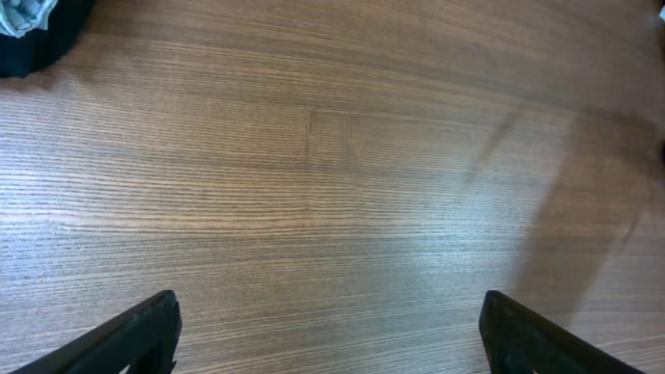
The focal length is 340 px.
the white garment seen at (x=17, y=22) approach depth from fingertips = 115mm
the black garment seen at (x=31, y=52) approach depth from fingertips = 135mm
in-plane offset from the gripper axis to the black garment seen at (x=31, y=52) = left: 172mm, up: 58mm
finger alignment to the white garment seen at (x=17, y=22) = left: 156mm, up: 73mm
